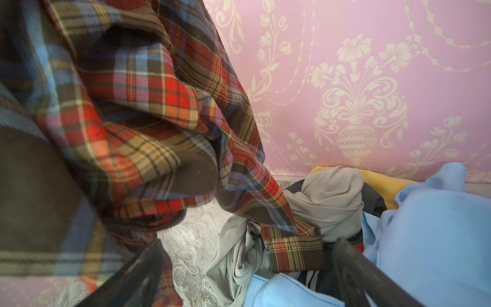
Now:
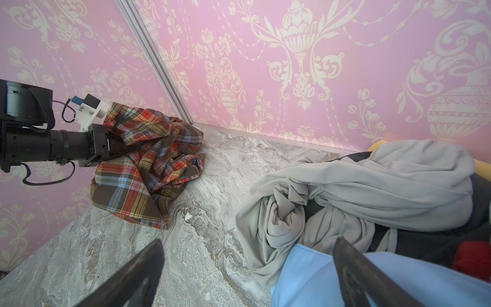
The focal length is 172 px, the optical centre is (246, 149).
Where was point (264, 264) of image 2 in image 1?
[233, 300]
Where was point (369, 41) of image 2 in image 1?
[283, 102]
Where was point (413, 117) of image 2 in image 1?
[330, 147]
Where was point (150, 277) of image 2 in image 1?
on the gripper
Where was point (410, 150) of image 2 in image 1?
[322, 179]
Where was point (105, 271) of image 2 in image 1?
out of view
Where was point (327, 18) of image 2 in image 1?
[251, 89]
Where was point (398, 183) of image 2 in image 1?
[313, 209]
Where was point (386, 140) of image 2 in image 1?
[320, 165]
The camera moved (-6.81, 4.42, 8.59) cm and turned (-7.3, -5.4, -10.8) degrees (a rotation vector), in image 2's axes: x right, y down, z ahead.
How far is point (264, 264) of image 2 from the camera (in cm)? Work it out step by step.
In image 1: (233, 300)
Lens distortion: small, but non-square pixels can throw off triangulation
Depth by eye ≈ 27.1 cm
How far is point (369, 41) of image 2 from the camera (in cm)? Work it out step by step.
In image 1: (283, 102)
Lens distortion: small, but non-square pixels can throw off triangulation
Depth by eye ≈ 30.7 cm
